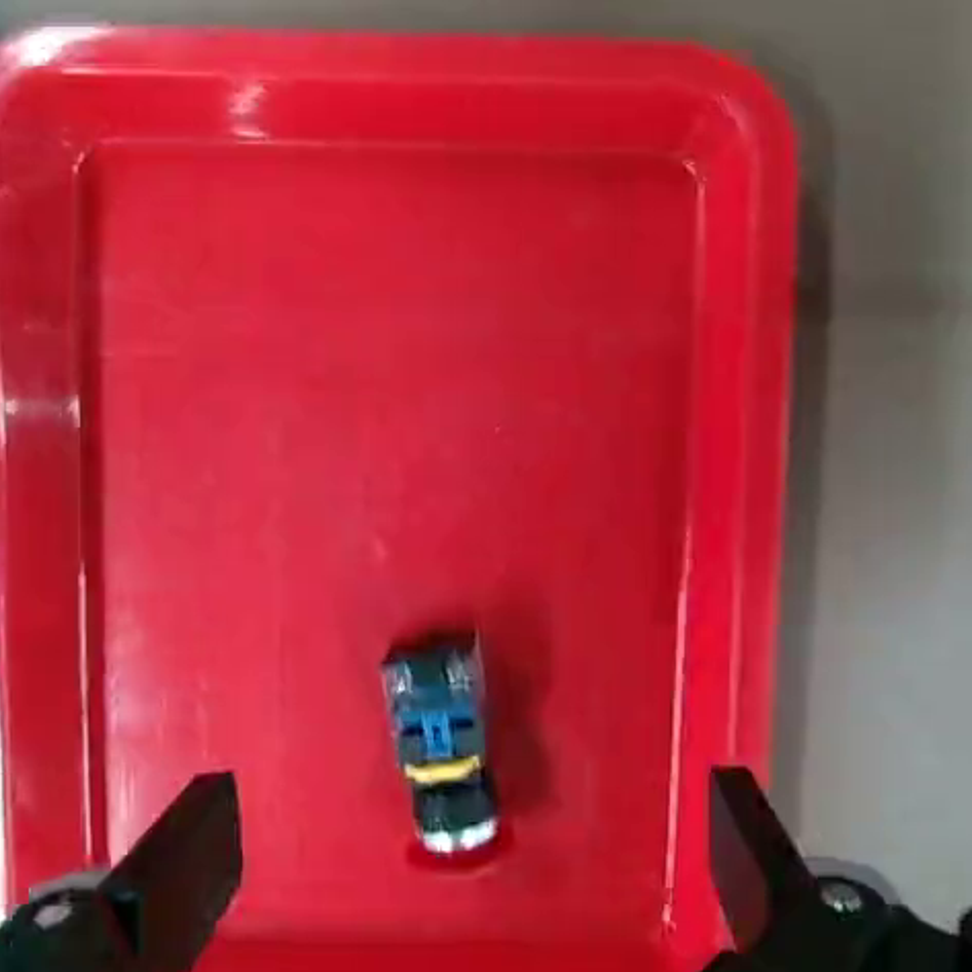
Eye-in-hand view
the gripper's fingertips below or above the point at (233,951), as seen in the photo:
above
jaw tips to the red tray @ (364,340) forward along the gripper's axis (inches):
5.3
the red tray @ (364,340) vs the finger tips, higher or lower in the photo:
higher
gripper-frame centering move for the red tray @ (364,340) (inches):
1.9 left; 3.7 up
